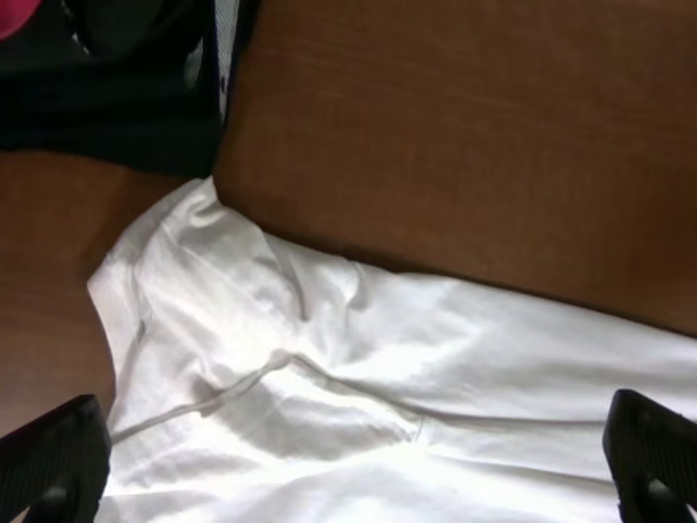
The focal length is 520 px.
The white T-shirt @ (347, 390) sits 0.24 m from the gripper's fingertips.
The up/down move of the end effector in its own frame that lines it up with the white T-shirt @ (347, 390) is 0.16 m down.
